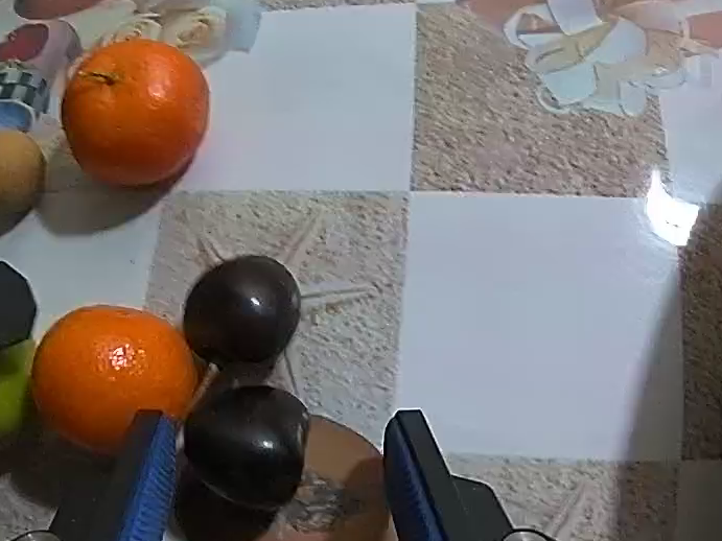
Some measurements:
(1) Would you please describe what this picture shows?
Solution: A gripper is reaching towards shiny dark round objects beside orange citrus fruits on a surface with a checked, seashore-style pattern.
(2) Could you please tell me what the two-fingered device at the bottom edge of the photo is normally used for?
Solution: Grasping and picking up objects
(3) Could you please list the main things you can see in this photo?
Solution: Orange fruits, dark round objects, gripper fingers, patterned tablecloth
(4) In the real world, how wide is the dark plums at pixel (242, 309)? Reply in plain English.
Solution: About 2.6 cm.
